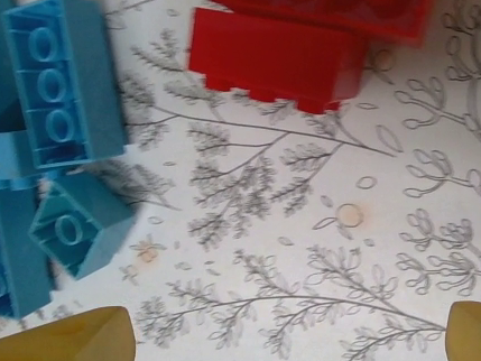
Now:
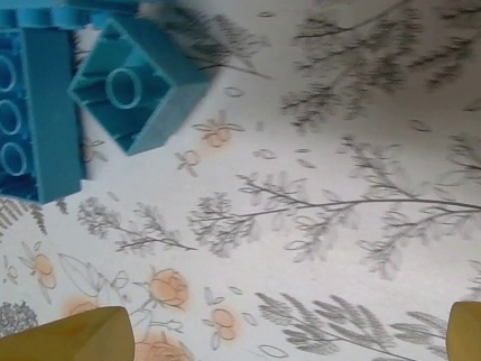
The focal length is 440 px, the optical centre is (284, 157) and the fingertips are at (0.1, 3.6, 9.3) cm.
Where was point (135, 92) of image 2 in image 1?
[77, 233]
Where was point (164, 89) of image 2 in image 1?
[95, 231]
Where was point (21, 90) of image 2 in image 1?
out of view
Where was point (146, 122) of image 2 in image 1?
[87, 254]
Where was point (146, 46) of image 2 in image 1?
[80, 200]
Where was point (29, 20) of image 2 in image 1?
out of view
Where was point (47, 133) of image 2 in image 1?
[19, 262]
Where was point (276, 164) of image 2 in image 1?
[192, 273]
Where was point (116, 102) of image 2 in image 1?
[64, 240]
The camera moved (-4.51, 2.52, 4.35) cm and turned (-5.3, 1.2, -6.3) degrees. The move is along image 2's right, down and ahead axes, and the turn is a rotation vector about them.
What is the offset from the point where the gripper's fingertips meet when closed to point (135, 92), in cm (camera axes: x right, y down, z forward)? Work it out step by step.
Match in image 1: (77, 233)
Lens distortion: small
With the camera's turn undone = (77, 233) rotated by (5.3, -1.2, 6.3) degrees = (63, 169)
Parallax in y = 169 - 92 = 77 px
Pixels from centre = 169 - 157 = 12 px
Depth = (focal length × move down - pixels from centre × move ahead) / parallax = (440 × 2.52 - 12 × 4.35) / 77 = (1108.8 - 52.2) / 77 = 1056.6 / 77 = 13.7 cm
Right of the camera = (x - centre x) × depth / focal length = (135 - 284) × 13.7 / 440 = -4.6 cm
Down from the camera = (y - centre y) × depth / focal length = (92 - 157) × 13.7 / 440 = -2.0 cm
Offset = (right, down, depth) - fingertips = (-4.6, -2.0, 13.7) - (0.1, 3.6, 9.3) = (-4.7, -5.6, 4.4) cm
Is that point where the fingertips would close? no
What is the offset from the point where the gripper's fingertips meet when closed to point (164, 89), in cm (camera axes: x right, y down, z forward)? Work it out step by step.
Match in image 1: (95, 231)
Lens distortion: small
With the camera's turn undone = (95, 231) rotated by (5.3, -1.2, 6.3) degrees = (81, 169)
Parallax in x = 81 - 164 = -83 px
Pixels from centre = 81 - 284 = -203 px
Depth = (focal length × move right - pixels from centre × move ahead) / parallax = (440 × (-4.51) - (-203) × 4.35) / (-83) = (-1984.4 - (-883.05)) / (-83) = -1101.35 / (-83) = 13.3 cm
Right of the camera = (x - centre x) × depth / focal length = (164 - 284) × 13.3 / 440 = -3.6 cm
Down from the camera = (y - centre y) × depth / focal length = (89 - 157) × 13.3 / 440 = -2.1 cm
Offset = (right, down, depth) - fingertips = (-3.6, -2.1, 13.3) - (0.1, 3.6, 9.3) = (-3.7, -5.7, 4.0) cm
Is that point where the fingertips would close? no
